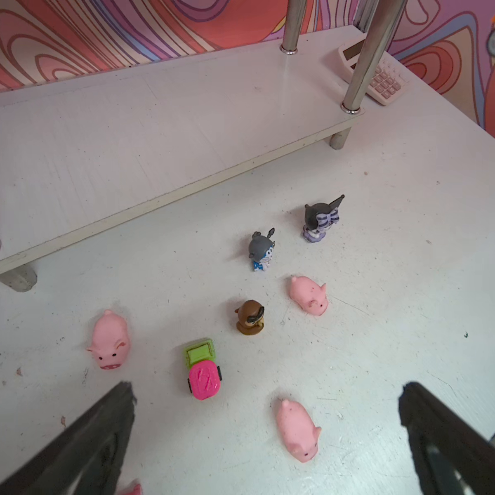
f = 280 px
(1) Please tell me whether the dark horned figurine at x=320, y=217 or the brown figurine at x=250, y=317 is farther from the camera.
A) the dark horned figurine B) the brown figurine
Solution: A)
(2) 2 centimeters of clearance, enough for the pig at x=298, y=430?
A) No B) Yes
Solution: A)
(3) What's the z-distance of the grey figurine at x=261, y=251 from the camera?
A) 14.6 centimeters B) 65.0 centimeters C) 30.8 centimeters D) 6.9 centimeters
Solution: C)
